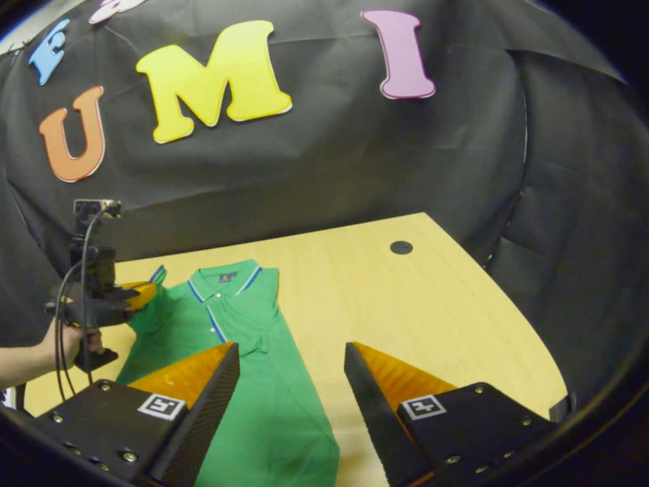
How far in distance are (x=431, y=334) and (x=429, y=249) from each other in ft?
0.825

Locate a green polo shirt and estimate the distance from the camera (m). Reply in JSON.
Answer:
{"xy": [250, 394], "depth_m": 0.294}

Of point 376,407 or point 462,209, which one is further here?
point 462,209

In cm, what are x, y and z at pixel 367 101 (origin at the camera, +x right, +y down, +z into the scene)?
(10.8, -36.0, 48.6)

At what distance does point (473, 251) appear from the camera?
0.791 metres

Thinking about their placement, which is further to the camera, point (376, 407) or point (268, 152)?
point (268, 152)

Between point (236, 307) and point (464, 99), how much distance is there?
2.552ft

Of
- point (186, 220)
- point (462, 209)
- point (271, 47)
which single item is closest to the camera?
point (271, 47)

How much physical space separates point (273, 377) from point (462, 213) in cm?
70.1

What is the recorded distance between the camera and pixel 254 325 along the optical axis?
1.358 ft

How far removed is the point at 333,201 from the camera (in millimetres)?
638

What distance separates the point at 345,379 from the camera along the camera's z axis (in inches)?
12.27

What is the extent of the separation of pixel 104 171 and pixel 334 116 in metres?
0.635

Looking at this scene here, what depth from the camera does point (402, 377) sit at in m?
0.103

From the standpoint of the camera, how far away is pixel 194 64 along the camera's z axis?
382mm

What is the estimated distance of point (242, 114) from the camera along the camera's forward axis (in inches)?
18.69

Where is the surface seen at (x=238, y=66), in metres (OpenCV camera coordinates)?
(-0.175, -0.445, 0.407)

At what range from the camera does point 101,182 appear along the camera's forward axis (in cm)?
48.4
